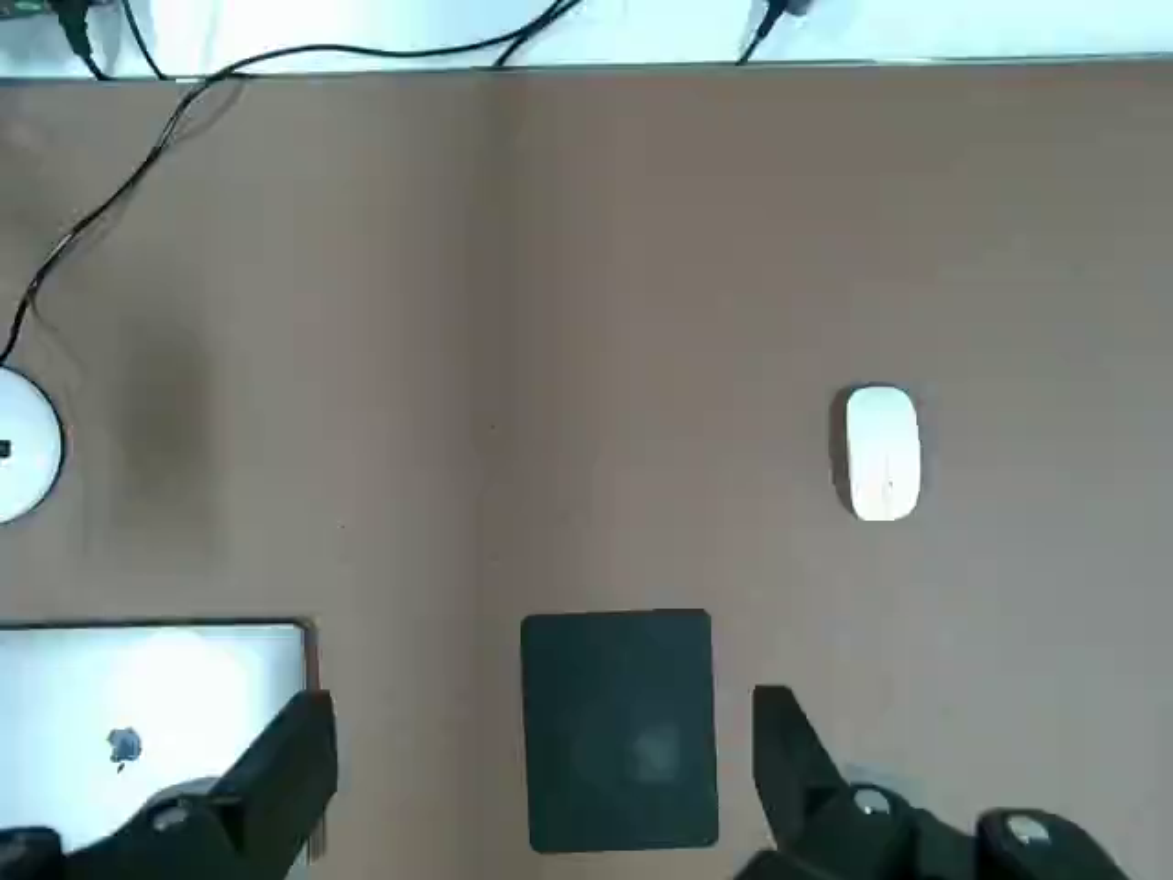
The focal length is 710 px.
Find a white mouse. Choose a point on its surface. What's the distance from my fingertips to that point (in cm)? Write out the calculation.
Where the fingertips would meet: at (550, 692), depth ≈ 15.6 cm
White mouse: at (882, 413), depth ≈ 59.1 cm
Forward = object depth - fingertip depth = 59.1 - 15.6 = 43.5 cm
Right of the fingertips ≈ 25.4 cm
Down from the fingertips ≈ -8.0 cm
Straight-line distance = √(forward² + right² + down²) = √(43.5² + 25.4² + (-8.0)²) = 51.0 cm
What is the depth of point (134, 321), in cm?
60.9
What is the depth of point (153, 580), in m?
0.610
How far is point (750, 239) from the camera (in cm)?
60.6
